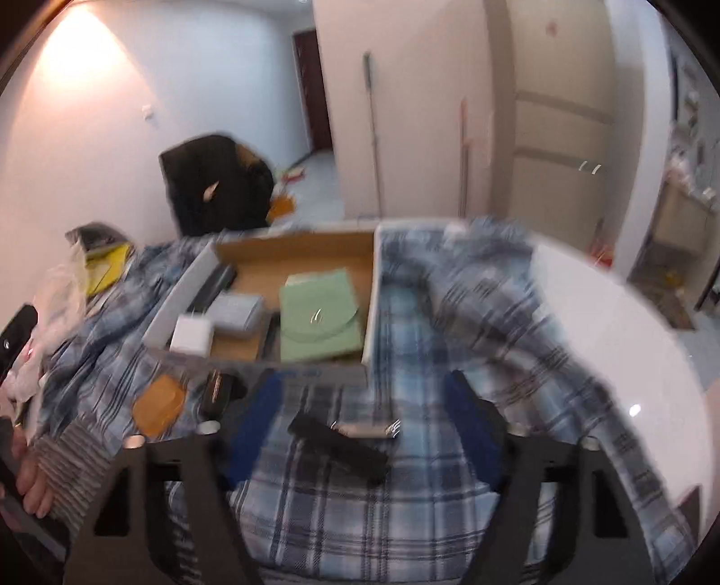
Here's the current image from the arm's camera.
The actual distance between the surface at (380,419) and the surface at (199,175) is close to 155.6 centimeters.
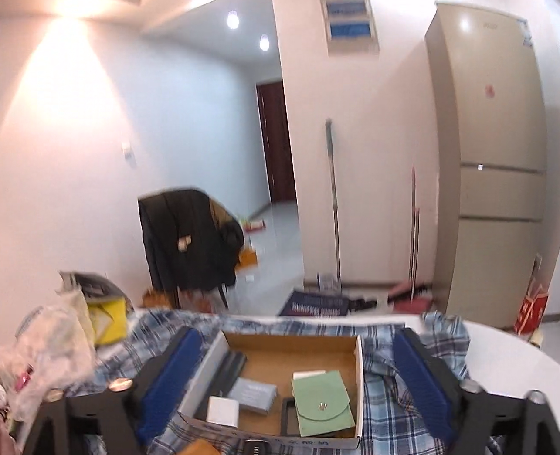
The actual distance between the surface at (317,369) and the surface at (75,174) is close to 187.0 centimeters.
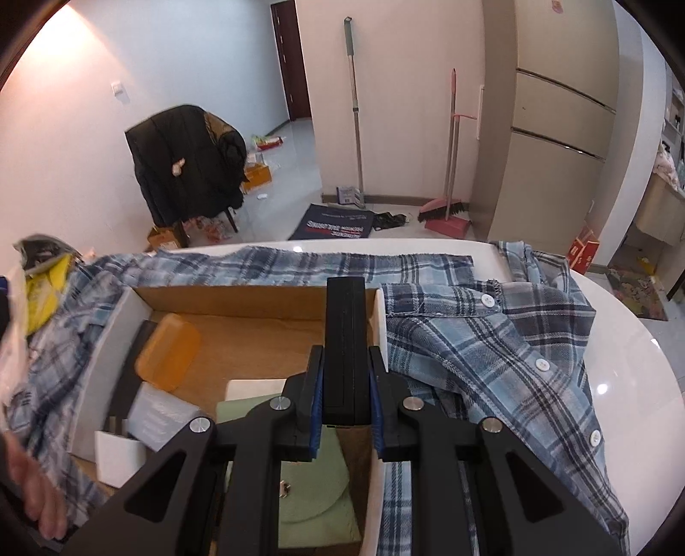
The actual distance between the surface at (269,161) and the surface at (400,157) is close to 159.4 centimeters.
